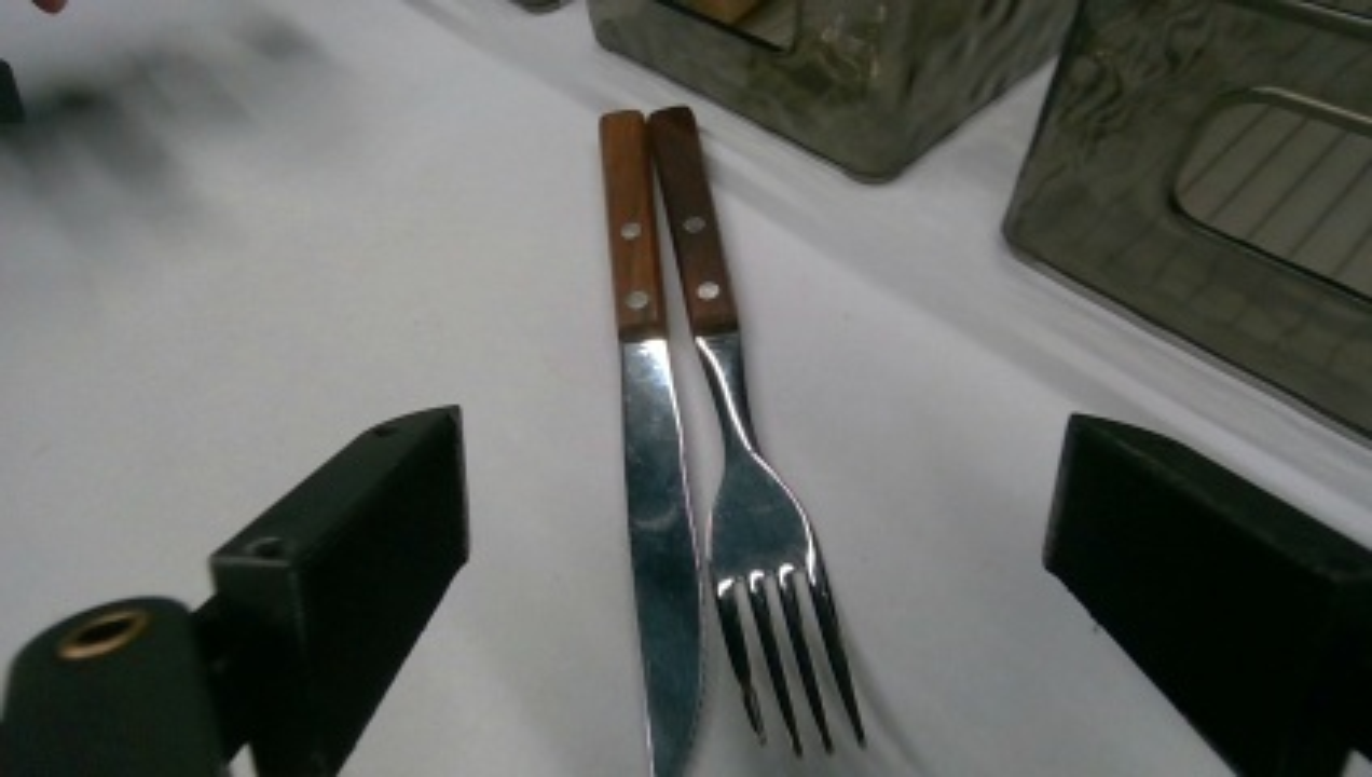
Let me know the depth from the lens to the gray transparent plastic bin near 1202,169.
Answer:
about 203 millimeters
